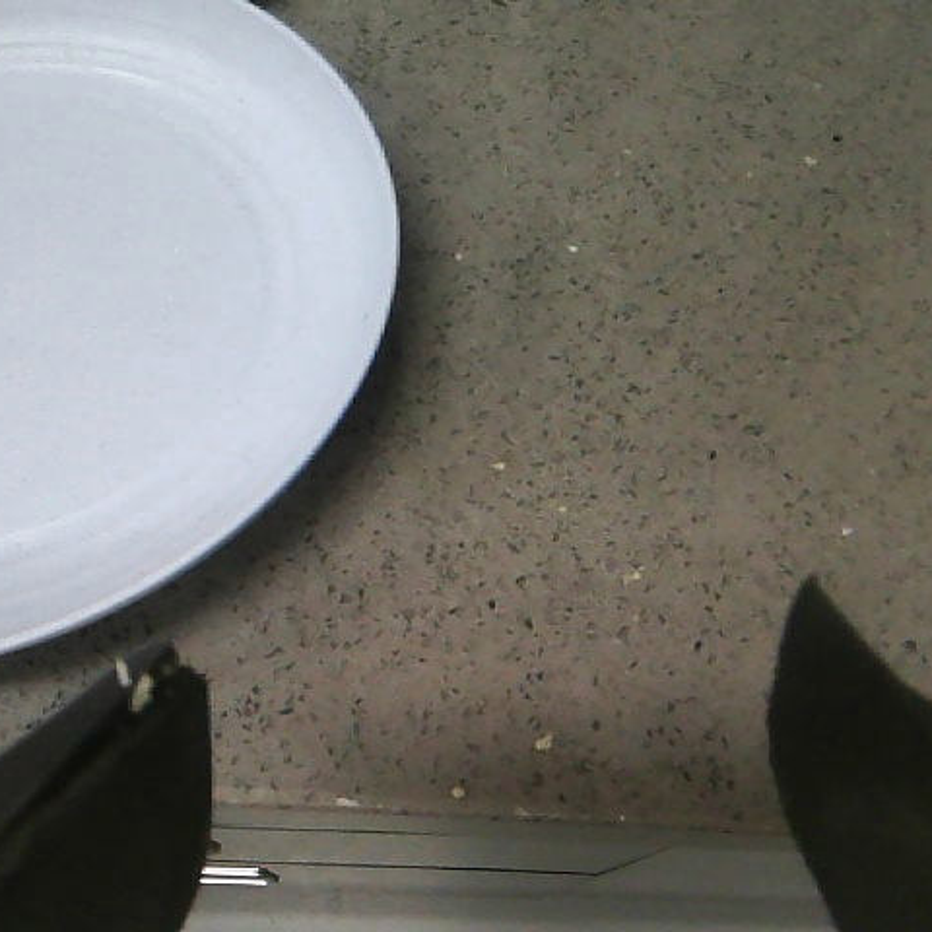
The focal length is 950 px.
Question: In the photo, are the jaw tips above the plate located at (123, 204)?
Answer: no

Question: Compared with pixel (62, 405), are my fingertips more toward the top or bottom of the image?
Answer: bottom

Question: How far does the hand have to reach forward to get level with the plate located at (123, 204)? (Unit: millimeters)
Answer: 198

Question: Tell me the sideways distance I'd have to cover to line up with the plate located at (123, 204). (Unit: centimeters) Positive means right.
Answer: -10.7

